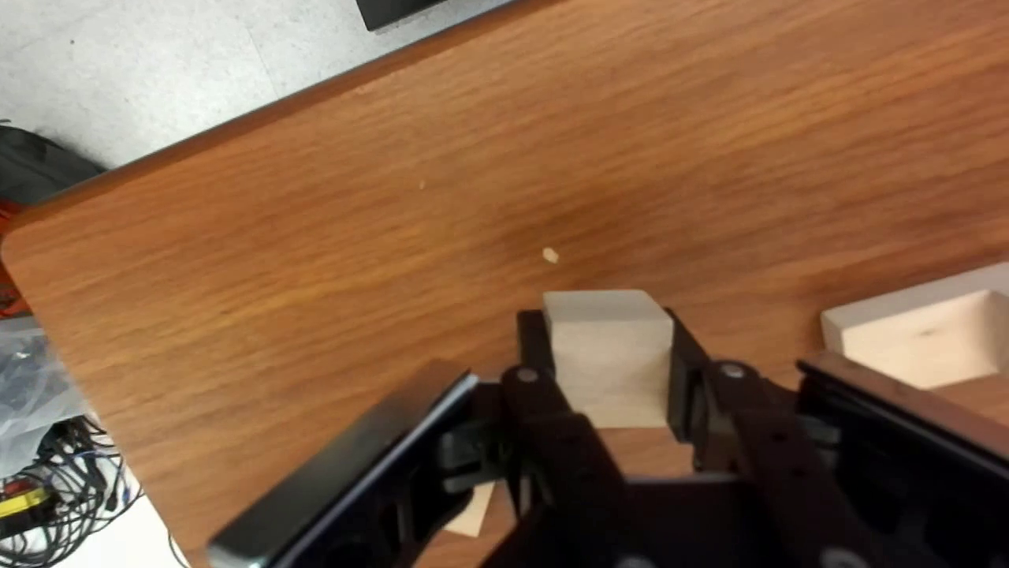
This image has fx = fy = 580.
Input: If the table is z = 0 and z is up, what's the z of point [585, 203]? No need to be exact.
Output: 0 cm
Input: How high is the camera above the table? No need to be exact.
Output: 19 cm
